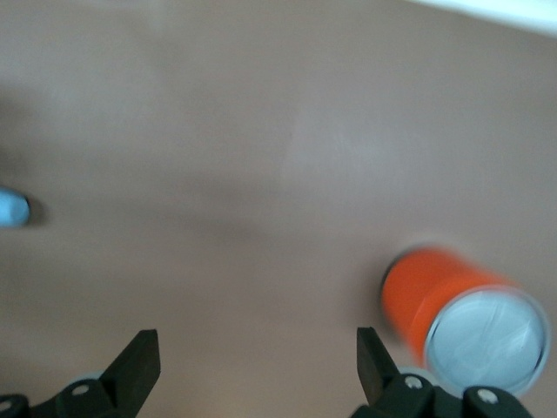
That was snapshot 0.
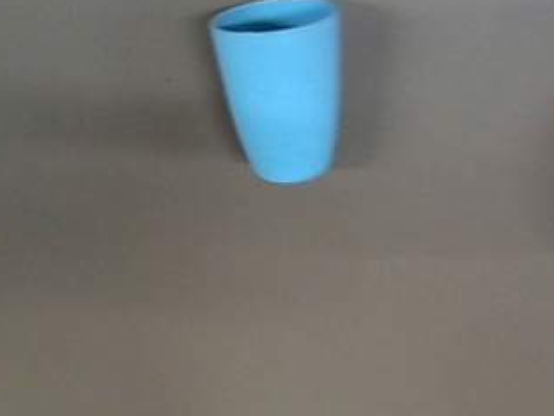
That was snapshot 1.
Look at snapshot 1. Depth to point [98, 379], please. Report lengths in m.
0.608 metres
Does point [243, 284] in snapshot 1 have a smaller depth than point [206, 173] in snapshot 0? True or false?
True
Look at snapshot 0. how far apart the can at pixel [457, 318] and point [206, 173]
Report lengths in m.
0.480 metres
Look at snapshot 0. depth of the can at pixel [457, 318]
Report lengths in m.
0.462 metres
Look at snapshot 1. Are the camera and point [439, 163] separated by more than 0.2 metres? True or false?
True
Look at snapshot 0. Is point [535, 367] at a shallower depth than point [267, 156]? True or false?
True
